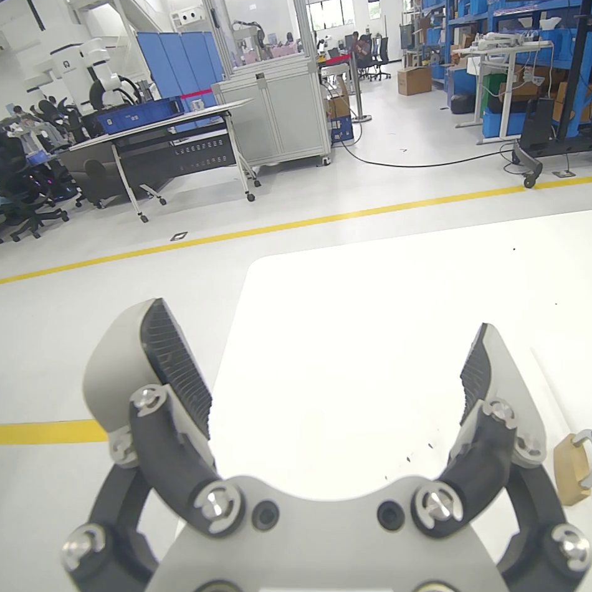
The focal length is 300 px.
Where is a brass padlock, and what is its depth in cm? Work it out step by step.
Location: (574, 475)
Edge pixels: (576, 434), (585, 497)
Size in pixels = sqrt((585 - 576)**2 + (497 - 434)**2) = 64 px
True size ~ 4.3 cm
Depth = focal length * true size / size in pixels = 300 * 4.3 / 64 = 20.2 cm
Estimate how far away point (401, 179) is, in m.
2.468
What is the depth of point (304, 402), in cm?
31.4
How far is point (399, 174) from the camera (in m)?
2.546
